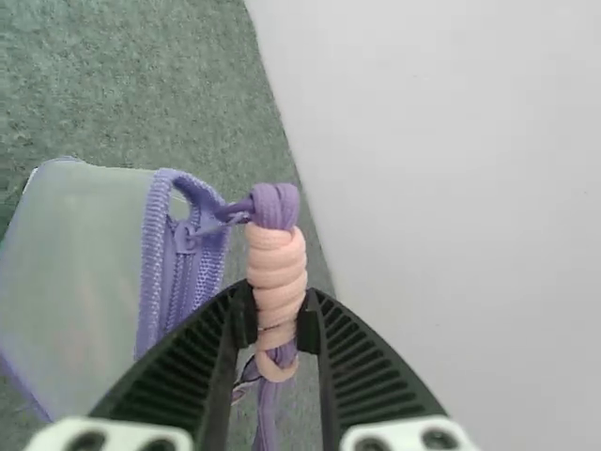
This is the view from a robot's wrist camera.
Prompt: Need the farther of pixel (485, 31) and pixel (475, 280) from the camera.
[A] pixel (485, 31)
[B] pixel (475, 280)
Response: [B] pixel (475, 280)

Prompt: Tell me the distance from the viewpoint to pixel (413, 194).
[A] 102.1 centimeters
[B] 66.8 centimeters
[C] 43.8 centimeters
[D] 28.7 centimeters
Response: [C] 43.8 centimeters

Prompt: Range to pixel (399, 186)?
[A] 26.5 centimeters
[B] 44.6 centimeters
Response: [B] 44.6 centimeters

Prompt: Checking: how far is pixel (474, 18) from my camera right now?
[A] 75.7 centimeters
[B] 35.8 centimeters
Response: [B] 35.8 centimeters

